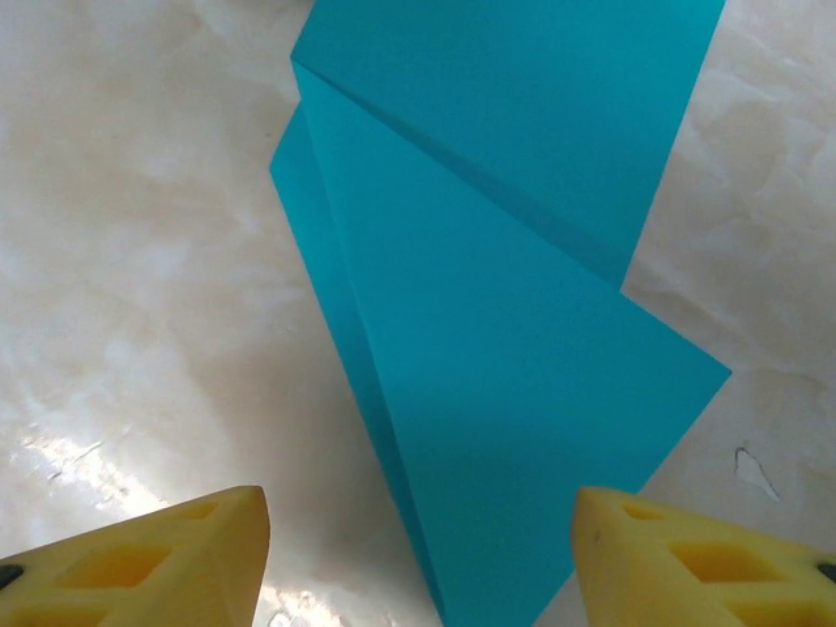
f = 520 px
In the wrist camera view, aligning the jaws with the slim teal paper plane takes a move of 13 mm right and 50 mm up.
Only counting the approach direction, the slim teal paper plane is forward of the fingertip plane by 71 mm.
